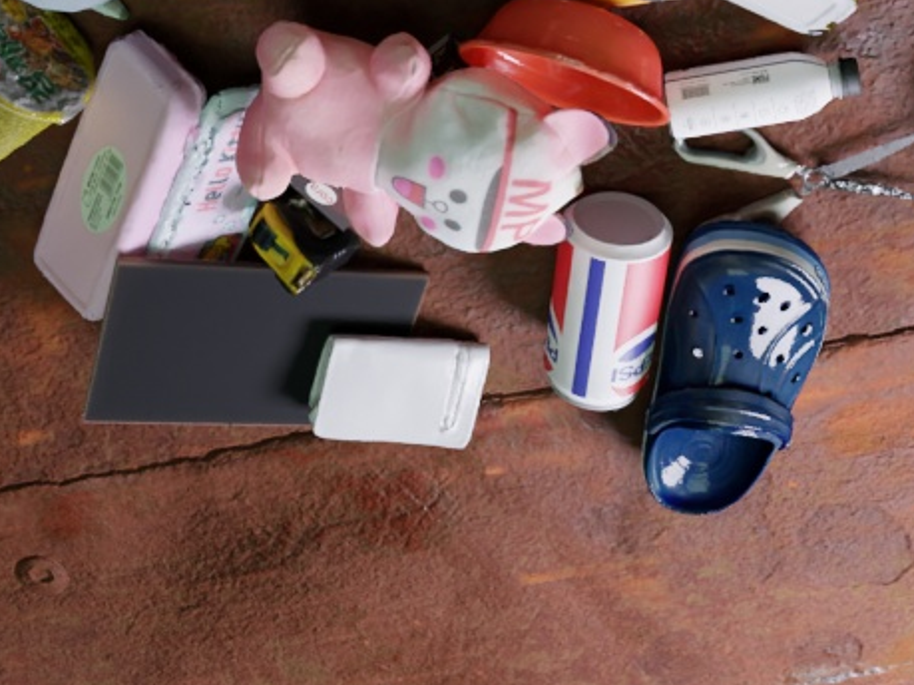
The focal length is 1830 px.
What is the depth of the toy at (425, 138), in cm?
107.5
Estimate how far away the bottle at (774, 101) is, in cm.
110.0
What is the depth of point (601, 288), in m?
1.14
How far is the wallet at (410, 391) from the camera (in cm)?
124.7
